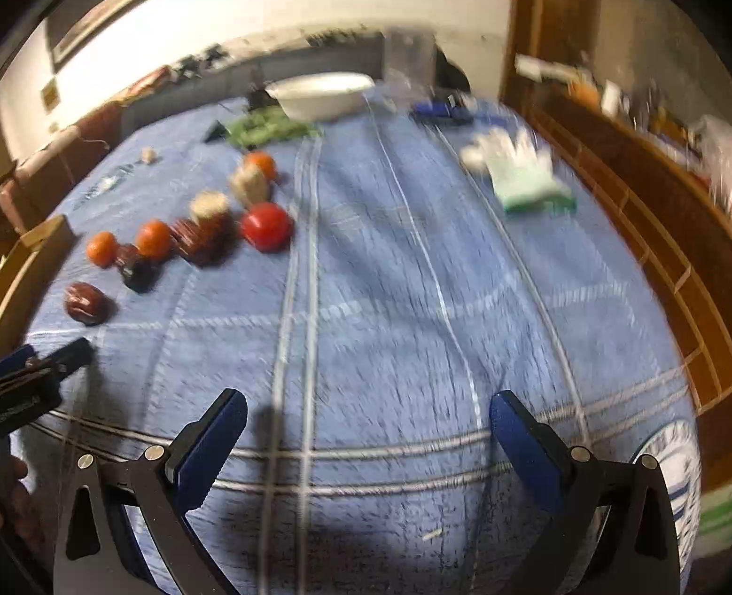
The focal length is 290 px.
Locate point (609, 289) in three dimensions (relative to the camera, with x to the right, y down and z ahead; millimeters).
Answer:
(163, -7, 143)

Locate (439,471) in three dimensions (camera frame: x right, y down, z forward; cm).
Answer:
(2.9, 6.8, 9.6)

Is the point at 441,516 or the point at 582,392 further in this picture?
the point at 582,392

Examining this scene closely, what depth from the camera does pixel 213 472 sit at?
0.226ft

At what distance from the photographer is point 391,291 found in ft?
0.498

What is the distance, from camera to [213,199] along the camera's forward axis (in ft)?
0.617

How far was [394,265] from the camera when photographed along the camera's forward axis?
6.44 inches

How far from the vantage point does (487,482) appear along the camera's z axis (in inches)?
3.54

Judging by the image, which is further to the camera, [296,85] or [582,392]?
[296,85]

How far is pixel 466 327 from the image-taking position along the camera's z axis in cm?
13.4

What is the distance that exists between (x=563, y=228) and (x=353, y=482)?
0.216 metres

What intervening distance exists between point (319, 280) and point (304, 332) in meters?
0.033

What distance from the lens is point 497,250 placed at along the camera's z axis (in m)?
0.145

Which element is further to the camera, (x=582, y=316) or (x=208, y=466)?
(x=582, y=316)

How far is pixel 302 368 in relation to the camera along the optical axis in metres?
0.126

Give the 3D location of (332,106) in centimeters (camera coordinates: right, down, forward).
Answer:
(-4.2, -24.1, 30.7)

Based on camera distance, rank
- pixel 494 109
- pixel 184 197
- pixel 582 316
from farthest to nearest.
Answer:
pixel 494 109, pixel 184 197, pixel 582 316

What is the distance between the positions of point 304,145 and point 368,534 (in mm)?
330

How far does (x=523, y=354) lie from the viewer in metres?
0.120

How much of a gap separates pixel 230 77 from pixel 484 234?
138.2cm

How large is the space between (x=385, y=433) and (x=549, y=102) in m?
0.950

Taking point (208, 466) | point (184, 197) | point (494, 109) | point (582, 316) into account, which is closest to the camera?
point (208, 466)
